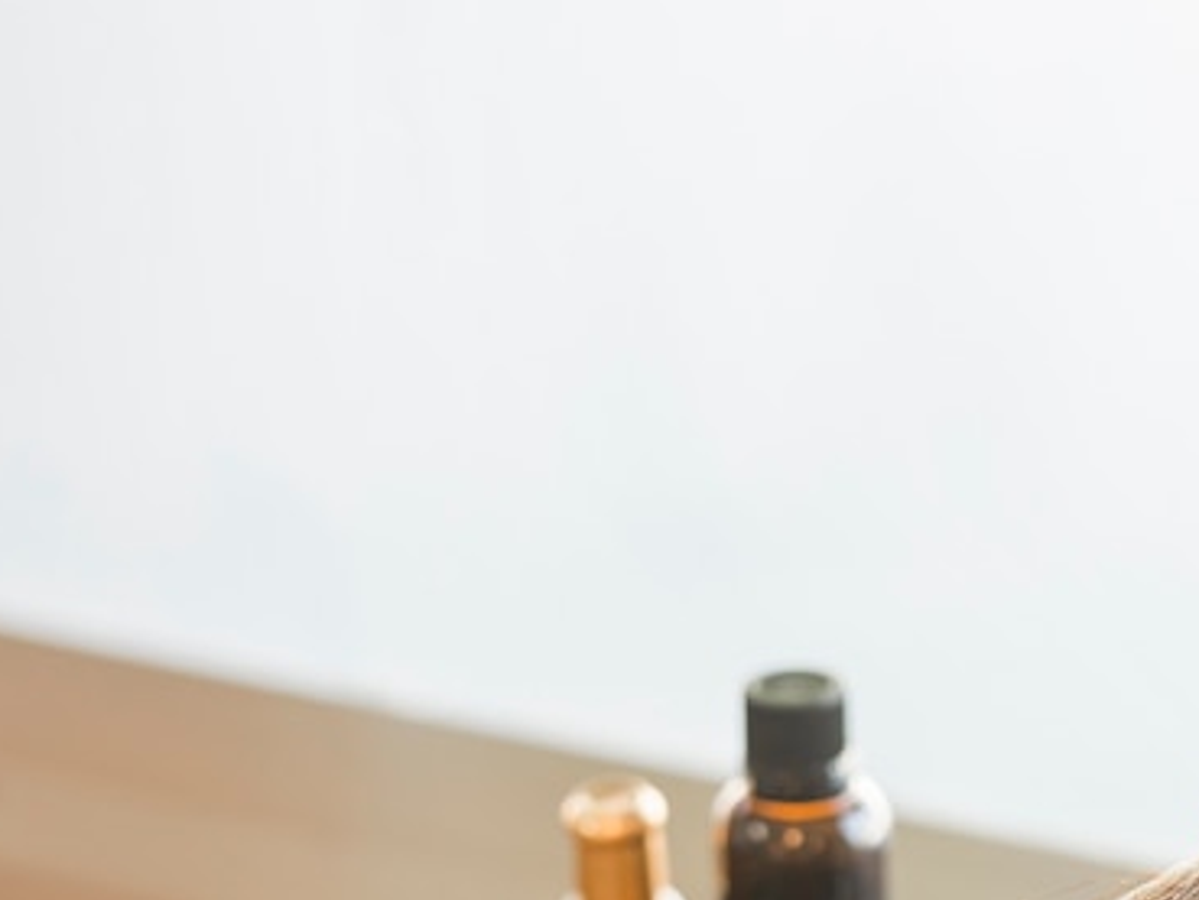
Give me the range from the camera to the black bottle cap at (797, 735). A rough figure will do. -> Around 0.76 meters
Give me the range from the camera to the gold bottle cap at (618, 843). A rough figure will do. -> Around 0.79 meters
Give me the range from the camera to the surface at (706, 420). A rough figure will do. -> Around 1.00 meters
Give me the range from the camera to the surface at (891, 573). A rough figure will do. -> Around 1.00 meters
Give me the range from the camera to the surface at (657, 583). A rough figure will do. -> Around 1.05 meters
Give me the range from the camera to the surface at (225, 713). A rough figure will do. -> Around 0.96 meters
